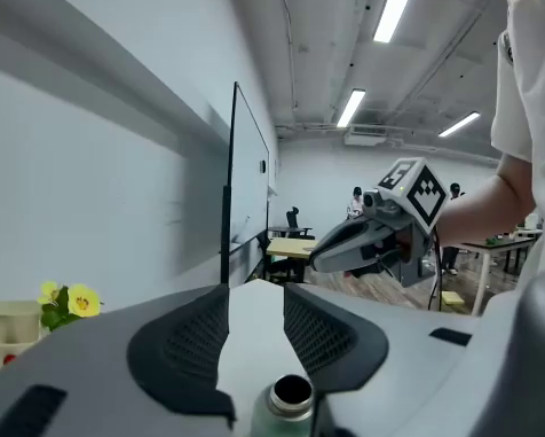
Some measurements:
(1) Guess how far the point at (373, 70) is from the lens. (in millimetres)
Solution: 2189
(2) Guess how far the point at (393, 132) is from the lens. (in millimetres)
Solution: 3858
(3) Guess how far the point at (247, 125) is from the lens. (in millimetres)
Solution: 1019
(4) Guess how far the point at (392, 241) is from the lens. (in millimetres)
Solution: 191
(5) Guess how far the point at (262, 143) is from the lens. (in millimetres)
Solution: 1534
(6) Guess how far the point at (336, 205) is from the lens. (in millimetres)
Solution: 4663
